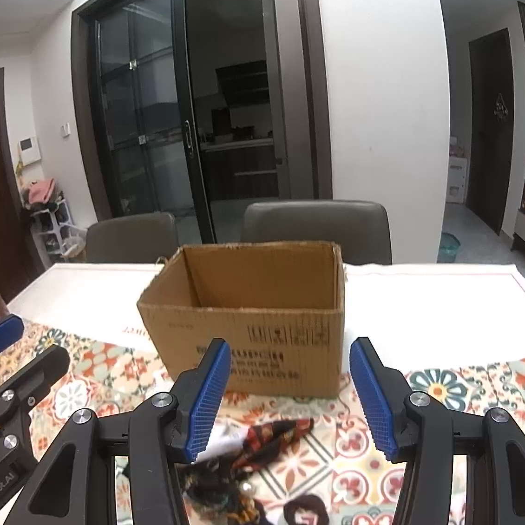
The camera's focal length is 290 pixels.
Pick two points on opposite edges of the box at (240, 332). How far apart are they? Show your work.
True size ≈ 19.9 cm
Opposite edges: (240, 243), (240, 391)
Size in the image = 391 - 243 = 148 px
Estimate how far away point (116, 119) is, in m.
1.37
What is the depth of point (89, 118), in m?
1.33
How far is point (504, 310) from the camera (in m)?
0.43
